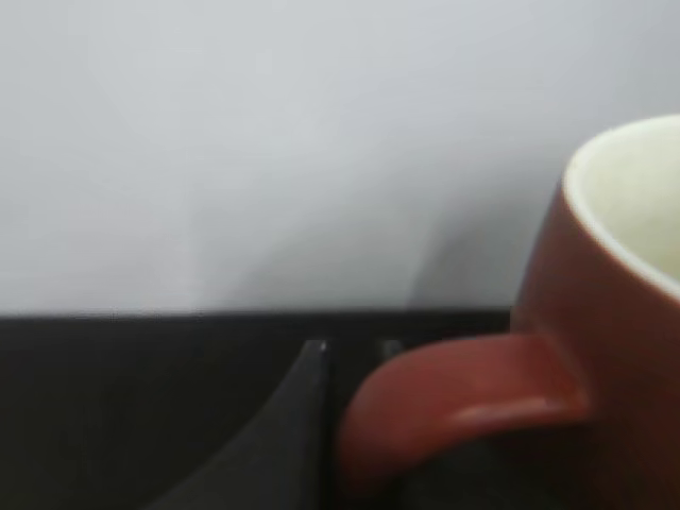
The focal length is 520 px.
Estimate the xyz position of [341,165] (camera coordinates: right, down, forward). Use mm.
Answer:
(0, -24, 173)

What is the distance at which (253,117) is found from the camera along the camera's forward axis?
163 millimetres

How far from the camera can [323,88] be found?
15.9cm

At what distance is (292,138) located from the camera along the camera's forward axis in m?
0.167

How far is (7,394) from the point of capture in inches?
6.78

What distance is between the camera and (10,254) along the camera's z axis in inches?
7.41

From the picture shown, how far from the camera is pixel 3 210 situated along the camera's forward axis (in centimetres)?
17.9

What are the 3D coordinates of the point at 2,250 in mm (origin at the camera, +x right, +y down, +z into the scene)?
(-120, 5, 187)

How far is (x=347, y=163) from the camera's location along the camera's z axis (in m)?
0.173

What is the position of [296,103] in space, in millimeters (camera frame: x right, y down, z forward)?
(-13, -41, 161)

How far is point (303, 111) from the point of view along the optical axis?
162 millimetres

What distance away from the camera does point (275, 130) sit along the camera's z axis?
0.165m
